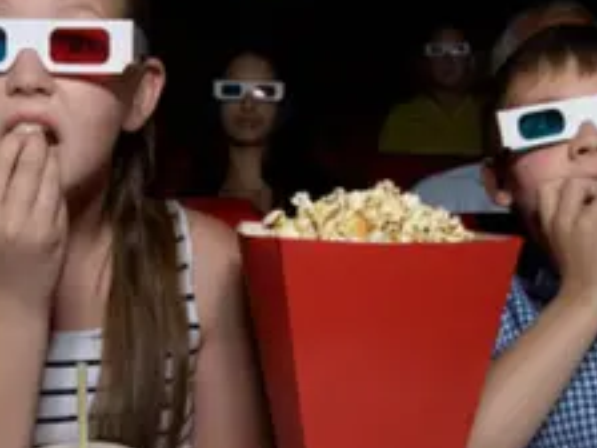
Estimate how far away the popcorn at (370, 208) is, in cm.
117.8
